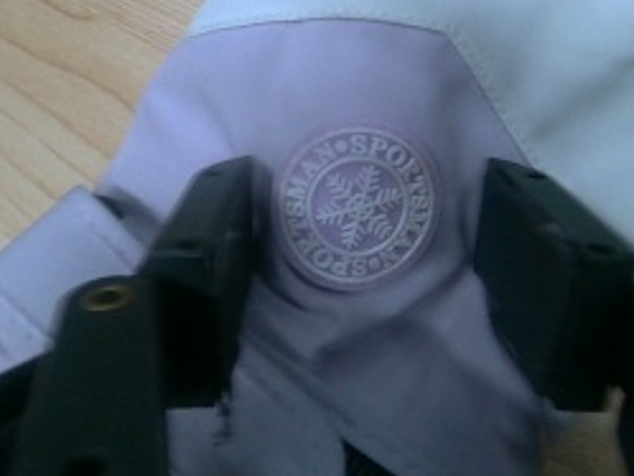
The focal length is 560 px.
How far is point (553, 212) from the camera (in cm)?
7.7
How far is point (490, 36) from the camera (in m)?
0.10
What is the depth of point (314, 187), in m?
0.09
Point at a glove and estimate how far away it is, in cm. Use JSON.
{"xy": [543, 21], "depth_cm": 10.4}
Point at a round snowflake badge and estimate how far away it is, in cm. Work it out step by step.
Pixel: (355, 199)
Opposite edges: (280, 231), (434, 180)
Size in pixels = sqrt((434 - 280)^2 + (231 - 180)^2) = 162 px
Actual size: about 2.7 cm
Depth = focal length * actual size / size in pixels = 560 * 2.7 / 162 = 9.3 cm
